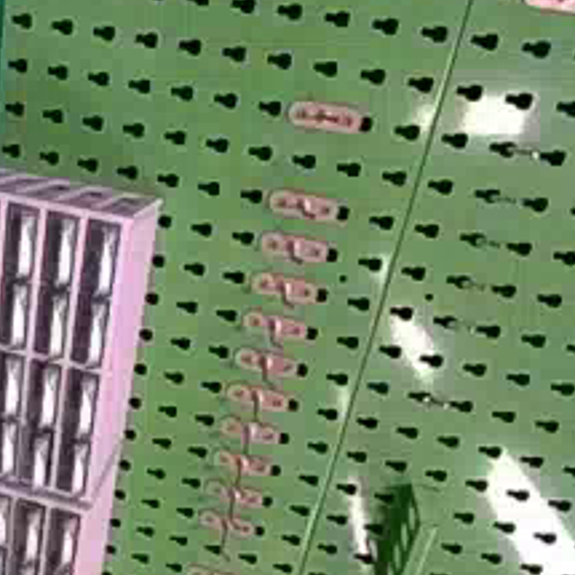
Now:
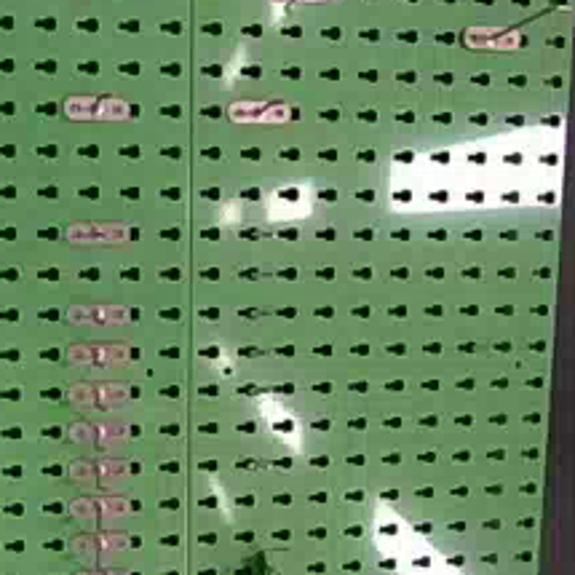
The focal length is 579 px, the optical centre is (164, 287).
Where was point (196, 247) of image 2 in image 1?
[433, 152]
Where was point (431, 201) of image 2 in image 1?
out of view
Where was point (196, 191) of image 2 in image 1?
[452, 86]
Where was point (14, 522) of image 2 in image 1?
[172, 389]
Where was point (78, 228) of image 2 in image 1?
[304, 107]
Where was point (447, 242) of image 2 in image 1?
out of view
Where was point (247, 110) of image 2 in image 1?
out of view
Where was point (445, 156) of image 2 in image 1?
out of view
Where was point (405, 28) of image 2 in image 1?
out of view
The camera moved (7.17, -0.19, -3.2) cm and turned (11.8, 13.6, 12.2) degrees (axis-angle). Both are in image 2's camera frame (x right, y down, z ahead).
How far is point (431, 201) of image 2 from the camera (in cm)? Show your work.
Match in image 1: out of view, so can't triangulate
Estimated depth: about 73.9 cm
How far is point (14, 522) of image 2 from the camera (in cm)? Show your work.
Match in image 1: (172, 389)
Lens distortion: small
Corrected for the turn = (172, 389) rotated by (-11.8, -13.6, -12.2) degrees = (66, 533)
Shift in x = 66 - 14 = 52 px
Pixels from centre = 66 - 164 = -98 px
Depth = (focal length * move right - pixels from centre * move ahead) / shift = (579 * 7.17 - (-98) * (-3.2)) / 52 = (4151.43 - 313.6) / 52 = 3837.83 / 52 = 73.8 cm
